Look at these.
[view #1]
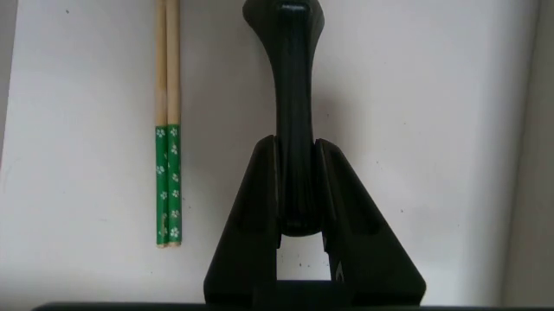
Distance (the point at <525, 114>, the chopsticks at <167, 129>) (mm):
225
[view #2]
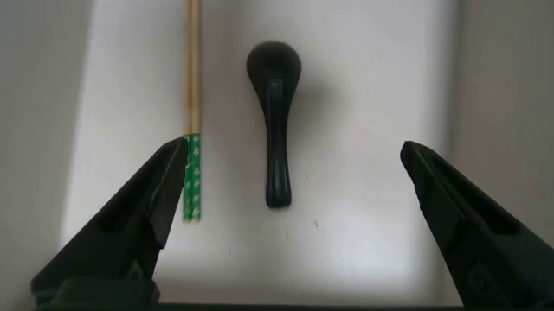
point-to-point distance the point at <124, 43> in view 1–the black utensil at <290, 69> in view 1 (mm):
107
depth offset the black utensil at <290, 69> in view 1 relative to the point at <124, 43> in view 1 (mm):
-32
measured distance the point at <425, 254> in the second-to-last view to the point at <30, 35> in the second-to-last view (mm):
274
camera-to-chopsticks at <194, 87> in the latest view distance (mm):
252
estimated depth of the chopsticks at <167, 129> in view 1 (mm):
169
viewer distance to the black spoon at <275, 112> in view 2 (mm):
241
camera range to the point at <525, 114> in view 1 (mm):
180
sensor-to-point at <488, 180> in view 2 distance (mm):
203
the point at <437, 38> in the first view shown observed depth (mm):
182
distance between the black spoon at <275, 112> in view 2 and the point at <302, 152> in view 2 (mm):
44
